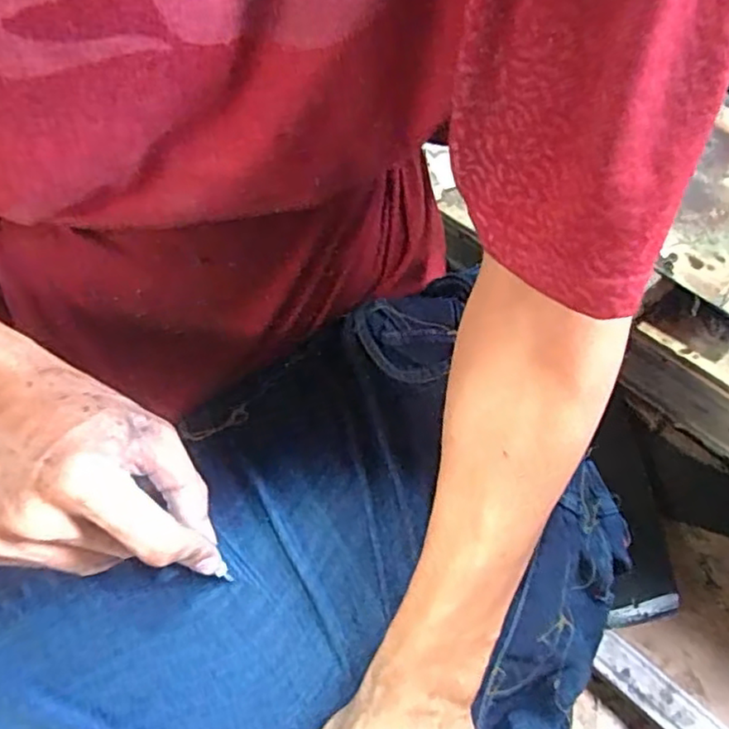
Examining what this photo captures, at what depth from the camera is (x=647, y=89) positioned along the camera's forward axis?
0.668 ft

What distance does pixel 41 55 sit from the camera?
22.6cm

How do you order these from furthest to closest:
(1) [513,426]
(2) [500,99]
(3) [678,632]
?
(3) [678,632] > (1) [513,426] > (2) [500,99]

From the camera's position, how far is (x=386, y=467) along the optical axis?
1.249ft

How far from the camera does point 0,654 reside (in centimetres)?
36.4

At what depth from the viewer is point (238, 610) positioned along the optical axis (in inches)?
14.02

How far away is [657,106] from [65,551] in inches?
12.19

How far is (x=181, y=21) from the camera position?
8.83 inches

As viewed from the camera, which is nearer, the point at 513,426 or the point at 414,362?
the point at 513,426

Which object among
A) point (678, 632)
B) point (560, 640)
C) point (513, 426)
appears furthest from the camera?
point (678, 632)

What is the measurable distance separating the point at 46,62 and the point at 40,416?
0.158 metres

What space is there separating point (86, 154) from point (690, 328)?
0.408 meters

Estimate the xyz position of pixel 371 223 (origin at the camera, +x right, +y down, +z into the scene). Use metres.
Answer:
(0.012, -0.086, 0.422)

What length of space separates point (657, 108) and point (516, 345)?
0.382 feet

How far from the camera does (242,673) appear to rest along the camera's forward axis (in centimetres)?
34.7

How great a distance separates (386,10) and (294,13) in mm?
30

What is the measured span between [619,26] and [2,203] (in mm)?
239

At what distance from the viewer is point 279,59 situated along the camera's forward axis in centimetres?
24.3

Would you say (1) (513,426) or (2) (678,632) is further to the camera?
(2) (678,632)

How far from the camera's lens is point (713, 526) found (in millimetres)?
1138

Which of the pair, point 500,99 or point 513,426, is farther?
point 513,426

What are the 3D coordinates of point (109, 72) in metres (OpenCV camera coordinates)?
(-0.076, -0.092, 0.235)

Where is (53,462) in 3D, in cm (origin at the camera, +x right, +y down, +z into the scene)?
(-12.6, 4.4, 30.6)
